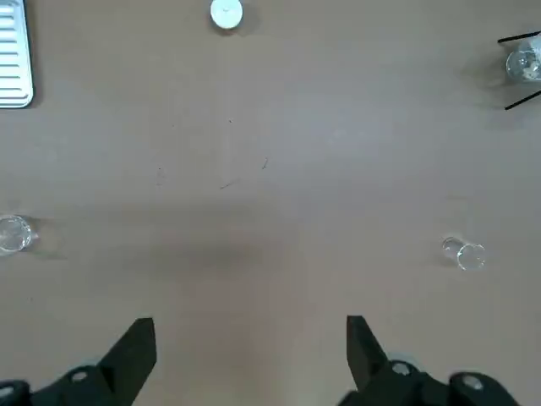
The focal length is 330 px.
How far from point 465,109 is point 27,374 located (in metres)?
0.986

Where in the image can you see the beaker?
(13, 233)

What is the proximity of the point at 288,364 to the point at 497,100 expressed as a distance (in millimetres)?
631

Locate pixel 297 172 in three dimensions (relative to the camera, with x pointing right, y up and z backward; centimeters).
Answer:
(4.8, 5.8, -60.1)

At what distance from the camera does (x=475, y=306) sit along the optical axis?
632 mm

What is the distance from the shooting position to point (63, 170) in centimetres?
60.1

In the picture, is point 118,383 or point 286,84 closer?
point 118,383

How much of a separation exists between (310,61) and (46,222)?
57.2cm

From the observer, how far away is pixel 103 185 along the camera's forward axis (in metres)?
0.605

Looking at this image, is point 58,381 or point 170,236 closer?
point 58,381

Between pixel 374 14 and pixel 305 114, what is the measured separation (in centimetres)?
20.7

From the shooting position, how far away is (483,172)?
1.965ft

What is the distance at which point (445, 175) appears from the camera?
23.63 inches

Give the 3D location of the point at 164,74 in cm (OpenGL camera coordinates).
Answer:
(-19.0, 23.2, -57.8)

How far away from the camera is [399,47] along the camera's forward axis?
22.49 inches

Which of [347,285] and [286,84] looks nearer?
[286,84]

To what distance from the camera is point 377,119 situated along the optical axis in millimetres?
588

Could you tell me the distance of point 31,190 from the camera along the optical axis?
606 millimetres
